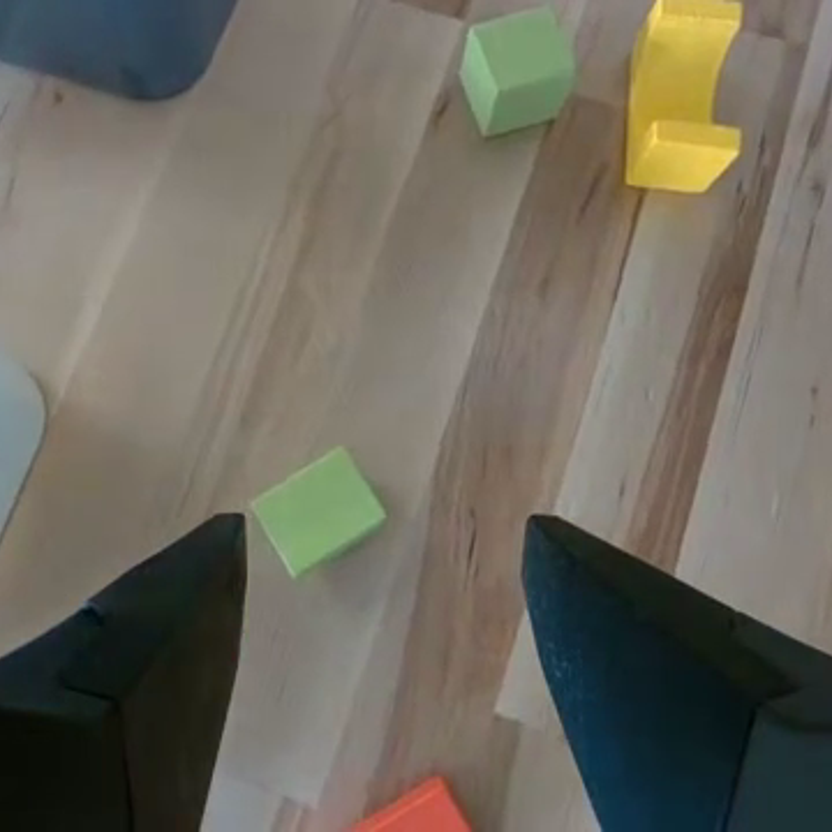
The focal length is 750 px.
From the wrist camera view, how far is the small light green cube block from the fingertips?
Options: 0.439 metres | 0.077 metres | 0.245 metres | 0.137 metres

0.137 metres

